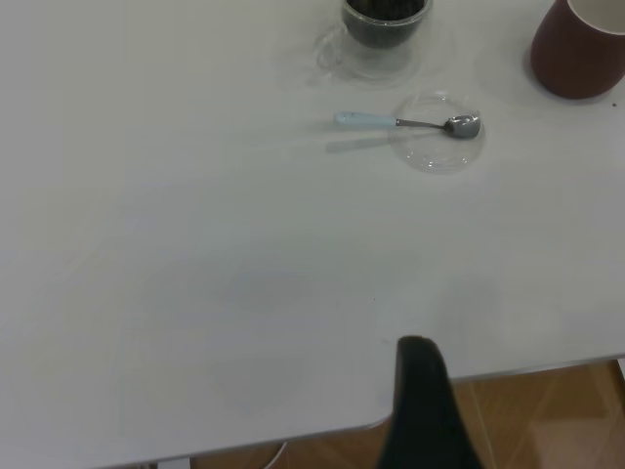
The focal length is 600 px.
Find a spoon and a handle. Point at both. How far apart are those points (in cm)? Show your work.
Spoon: pixel (463, 126), depth ~ 55.2 cm
Handle: pixel (356, 119), depth ~ 55.2 cm
Difference across the image ~ 9.8 cm
Depth difference = 55.2 - 55.2 = 0.0 cm
Total distance = sqrt(difference across the image**2 + depth difference**2) = sqrt(9.8**2 + 0.0**2) = 9.8 cm
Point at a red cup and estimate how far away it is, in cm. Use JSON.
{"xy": [578, 48], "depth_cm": 53.0}
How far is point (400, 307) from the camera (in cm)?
48.4
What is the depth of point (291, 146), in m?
0.546
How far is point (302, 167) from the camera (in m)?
0.537
